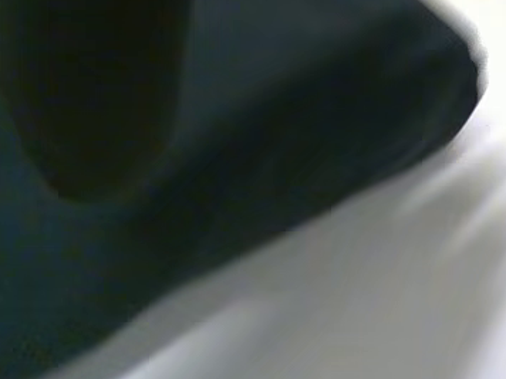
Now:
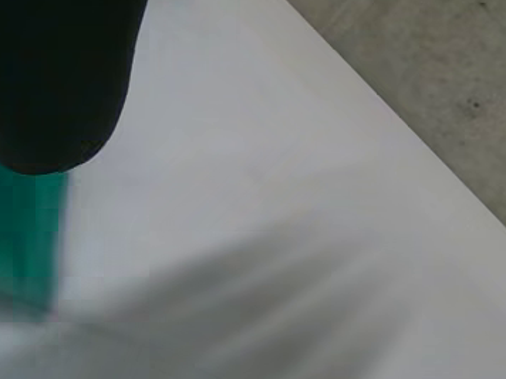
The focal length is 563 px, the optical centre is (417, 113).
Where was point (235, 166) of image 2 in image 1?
[470, 165]
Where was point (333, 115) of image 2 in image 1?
out of view
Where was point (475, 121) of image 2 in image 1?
out of view
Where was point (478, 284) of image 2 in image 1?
out of view
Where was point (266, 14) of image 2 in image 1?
out of view
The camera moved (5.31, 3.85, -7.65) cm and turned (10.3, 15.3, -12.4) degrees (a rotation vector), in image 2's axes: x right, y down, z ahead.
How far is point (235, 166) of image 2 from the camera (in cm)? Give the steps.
Same point in image 1: (470, 165)
Lens distortion: small
Without the rotation = (470, 165) rotated by (-10.3, -15.3, 12.4) degrees = (294, 265)
Parallax in y = 265 - 166 = 99 px
Pixels from centre = 265 - 113 = 152 px
Depth = (focal length * move down - pixels from centre * move ahead) / parallax = (563 * 3.85 - 152 * (-7.65)) / 99 = (2167.55 - (-1162.8)) / 99 = 3330.35 / 99 = 33.6 cm
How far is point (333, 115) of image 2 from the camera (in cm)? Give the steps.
Same point in image 1: out of view, so can't triangulate
Depth by eye ≈ 52.3 cm
